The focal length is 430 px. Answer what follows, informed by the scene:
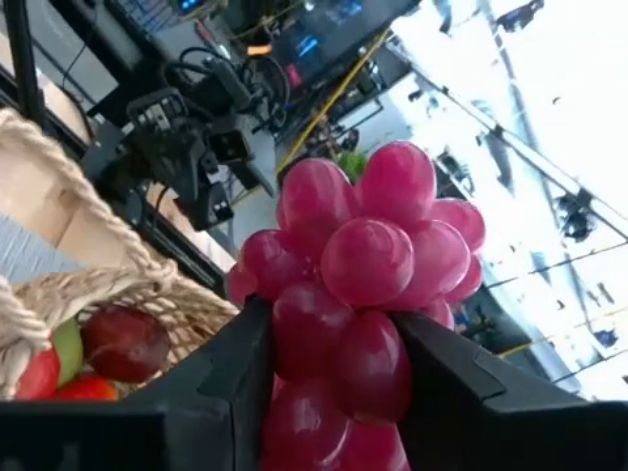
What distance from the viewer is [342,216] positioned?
0.337 ft

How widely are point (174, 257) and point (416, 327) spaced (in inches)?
27.85

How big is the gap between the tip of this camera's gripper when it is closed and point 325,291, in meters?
0.015

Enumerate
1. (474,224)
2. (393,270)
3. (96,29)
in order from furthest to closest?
(96,29), (474,224), (393,270)

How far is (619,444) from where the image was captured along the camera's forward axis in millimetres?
42

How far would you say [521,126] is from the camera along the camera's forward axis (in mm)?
4453

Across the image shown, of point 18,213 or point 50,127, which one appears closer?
point 18,213

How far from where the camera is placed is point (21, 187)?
516mm

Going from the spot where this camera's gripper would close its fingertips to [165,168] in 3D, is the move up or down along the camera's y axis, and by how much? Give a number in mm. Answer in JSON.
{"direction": "up", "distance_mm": 90}

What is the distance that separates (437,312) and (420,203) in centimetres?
2.5

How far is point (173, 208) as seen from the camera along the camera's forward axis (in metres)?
0.831

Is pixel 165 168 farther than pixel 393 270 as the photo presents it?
Yes

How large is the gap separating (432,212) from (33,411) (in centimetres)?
9.0

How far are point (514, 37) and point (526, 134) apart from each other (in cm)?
99.3

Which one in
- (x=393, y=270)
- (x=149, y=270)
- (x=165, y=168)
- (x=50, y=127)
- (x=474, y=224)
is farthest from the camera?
(x=50, y=127)

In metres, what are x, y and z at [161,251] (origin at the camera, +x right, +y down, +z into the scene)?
(-0.266, 0.029, 0.727)

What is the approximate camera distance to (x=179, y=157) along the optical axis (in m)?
0.440

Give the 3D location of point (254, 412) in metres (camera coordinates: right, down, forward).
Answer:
(-0.011, 0.033, 0.079)

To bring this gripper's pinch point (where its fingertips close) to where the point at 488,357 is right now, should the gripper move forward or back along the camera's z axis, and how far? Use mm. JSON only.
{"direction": "back", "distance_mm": 36}

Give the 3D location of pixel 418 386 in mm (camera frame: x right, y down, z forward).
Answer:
(21, 30, 85)

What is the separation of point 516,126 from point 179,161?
4.692 meters

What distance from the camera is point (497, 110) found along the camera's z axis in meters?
4.554

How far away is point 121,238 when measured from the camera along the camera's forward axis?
0.272m

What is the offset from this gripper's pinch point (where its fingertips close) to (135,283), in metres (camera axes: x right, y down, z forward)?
(-0.129, 0.014, 0.179)

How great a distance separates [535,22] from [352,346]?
5101mm

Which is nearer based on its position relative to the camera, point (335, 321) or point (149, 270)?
point (335, 321)

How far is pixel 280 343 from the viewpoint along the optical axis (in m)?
0.093
